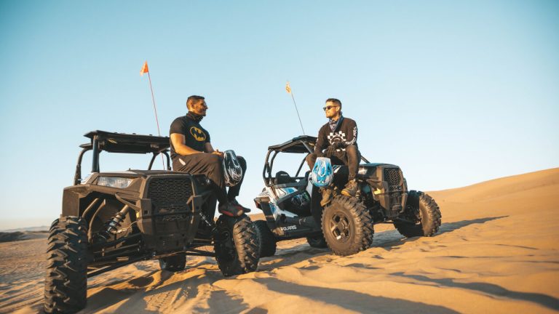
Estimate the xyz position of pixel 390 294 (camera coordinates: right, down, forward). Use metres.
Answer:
(0.77, 0.96, 2.29)

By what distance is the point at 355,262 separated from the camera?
13.5 ft

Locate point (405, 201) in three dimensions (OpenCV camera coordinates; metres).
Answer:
(2.25, 0.80, 5.90)

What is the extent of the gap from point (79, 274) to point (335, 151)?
419 centimetres

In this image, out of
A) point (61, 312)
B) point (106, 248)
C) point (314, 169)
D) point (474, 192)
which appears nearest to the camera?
point (61, 312)

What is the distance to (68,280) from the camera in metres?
3.06

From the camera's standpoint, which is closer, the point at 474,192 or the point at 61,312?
the point at 61,312

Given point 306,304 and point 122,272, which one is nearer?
point 306,304

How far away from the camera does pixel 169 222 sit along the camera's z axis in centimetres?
365

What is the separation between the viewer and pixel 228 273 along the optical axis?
4.32 m

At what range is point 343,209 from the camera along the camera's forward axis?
505cm

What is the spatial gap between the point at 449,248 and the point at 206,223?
3231 millimetres

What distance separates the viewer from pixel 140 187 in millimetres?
3582

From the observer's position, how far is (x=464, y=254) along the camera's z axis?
3.76 meters

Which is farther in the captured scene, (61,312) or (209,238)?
(209,238)

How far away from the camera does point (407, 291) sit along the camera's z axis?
228 cm

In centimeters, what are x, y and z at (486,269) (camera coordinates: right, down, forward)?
(173, 94, 274)

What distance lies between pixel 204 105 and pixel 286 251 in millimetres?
4397

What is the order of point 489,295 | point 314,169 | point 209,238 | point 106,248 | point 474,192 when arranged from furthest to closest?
point 474,192 > point 314,169 > point 209,238 > point 106,248 > point 489,295

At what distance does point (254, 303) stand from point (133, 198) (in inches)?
72.0

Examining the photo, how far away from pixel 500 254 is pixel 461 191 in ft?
104

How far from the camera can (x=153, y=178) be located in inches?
144

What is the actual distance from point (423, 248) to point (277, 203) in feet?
9.16
